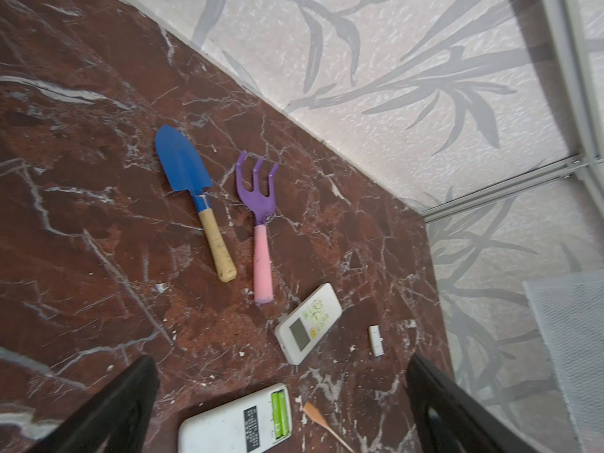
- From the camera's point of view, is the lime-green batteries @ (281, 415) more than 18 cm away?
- yes
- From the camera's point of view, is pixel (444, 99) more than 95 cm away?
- no
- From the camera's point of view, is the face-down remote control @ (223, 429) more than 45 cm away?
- no
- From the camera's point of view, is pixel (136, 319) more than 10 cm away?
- yes
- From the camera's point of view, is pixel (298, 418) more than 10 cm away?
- yes
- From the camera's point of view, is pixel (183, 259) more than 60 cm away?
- no
